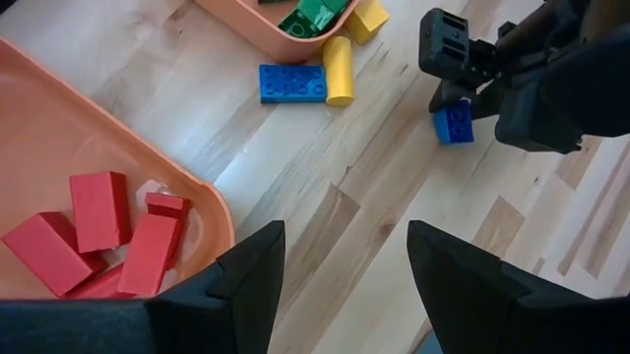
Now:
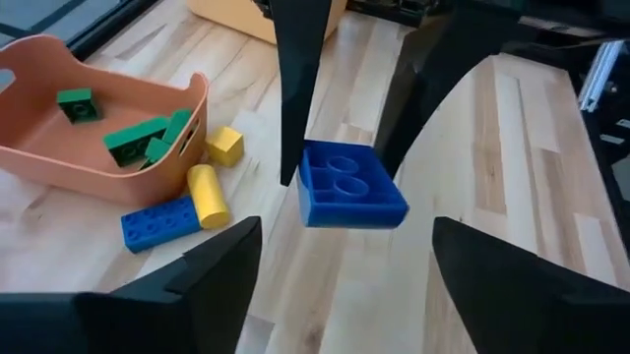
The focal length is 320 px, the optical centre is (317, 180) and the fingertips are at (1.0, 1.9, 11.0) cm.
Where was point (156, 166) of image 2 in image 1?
[321, 39]
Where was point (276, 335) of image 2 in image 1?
[359, 216]
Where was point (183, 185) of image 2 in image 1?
[318, 51]
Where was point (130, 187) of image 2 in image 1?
[286, 47]
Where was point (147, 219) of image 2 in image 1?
[283, 78]
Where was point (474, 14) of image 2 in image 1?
out of view
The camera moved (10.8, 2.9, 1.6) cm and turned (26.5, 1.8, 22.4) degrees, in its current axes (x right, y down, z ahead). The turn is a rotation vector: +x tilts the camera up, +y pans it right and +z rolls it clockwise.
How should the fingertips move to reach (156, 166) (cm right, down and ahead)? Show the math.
Match in image 1: (321, 39)
Lens distortion: small
Without the rotation = (321, 39) rotated by (-26.5, -1.8, -22.4) degrees = (289, 202)
Disparity in x = 289 − 156 = 133 px
Pixels from centre = 289 − 317 = -28 px
Depth = (focal length × move right − pixels from centre × move ahead) ÷ disparity = (320 × 10.8 − (-28) × 1.6) ÷ 133 = (3456 − (-44.8)) ÷ 133 = 3500.8 ÷ 133 = 26.3 cm
Right of the camera ≈ -13.4 cm
Down from the camera ≈ -1.1 cm
From the fingertips = (right, down, depth) − fingertips = (-13.4, -1.1, 26.3) − (1.0, 1.9, 11.0) = (-14.4, -3.0, 15.3) cm
Would the fingertips close on that exact spot? no
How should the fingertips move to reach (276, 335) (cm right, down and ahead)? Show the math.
Match in image 1: (359, 216)
Lens distortion: small
Without the rotation = (359, 216) rotated by (-26.5, -1.8, -22.4) degrees = (399, 360)
Disparity in x = 399 − 276 = 123 px
Pixels from centre = 399 − 317 = 82 px
Depth = (focal length × move right − pixels from centre × move ahead) ÷ disparity = (320 × 10.8 − 82 × 1.6) ÷ 123 = (3456 − 131.2) ÷ 123 = 3324.8 ÷ 123 = 27.0 cm
Right of the camera ≈ -3.6 cm
Down from the camera ≈ 13.3 cm
From the fingertips = (right, down, depth) − fingertips = (-3.6, 13.3, 27.0) − (1.0, 1.9, 11.0) = (-4.6, 11.4, 16.0) cm
Would the fingertips close on that exact spot? no
